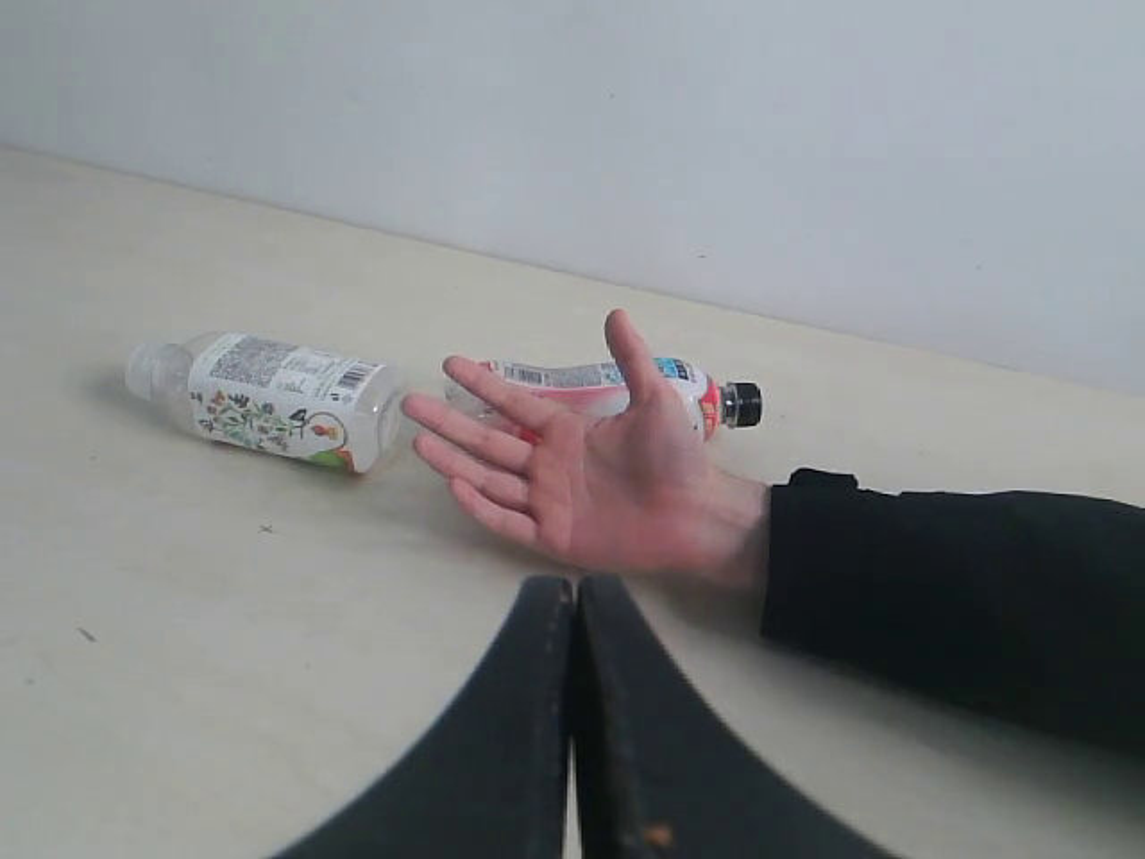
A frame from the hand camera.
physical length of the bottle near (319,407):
7.2 inches
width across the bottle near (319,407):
2.7 inches
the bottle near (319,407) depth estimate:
21.0 inches
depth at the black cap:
23.3 inches
